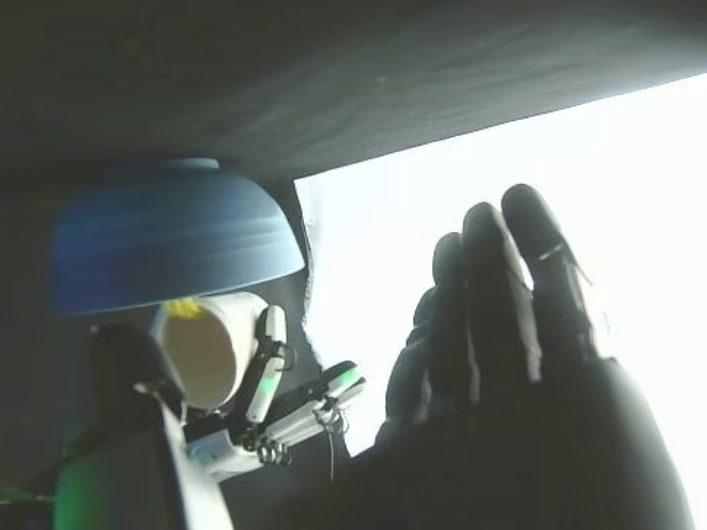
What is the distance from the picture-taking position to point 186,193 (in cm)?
22.8

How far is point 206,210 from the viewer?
8.95 inches

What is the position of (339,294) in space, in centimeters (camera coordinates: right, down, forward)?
(-1.4, 3.2, 50.6)

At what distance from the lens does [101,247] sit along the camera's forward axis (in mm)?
220

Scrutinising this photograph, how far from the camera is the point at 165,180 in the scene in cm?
23.1

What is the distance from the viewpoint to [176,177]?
23.3cm

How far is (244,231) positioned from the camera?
235 mm

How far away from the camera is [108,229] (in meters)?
0.221

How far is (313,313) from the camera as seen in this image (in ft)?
1.749

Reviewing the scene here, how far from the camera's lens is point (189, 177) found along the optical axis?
235 millimetres
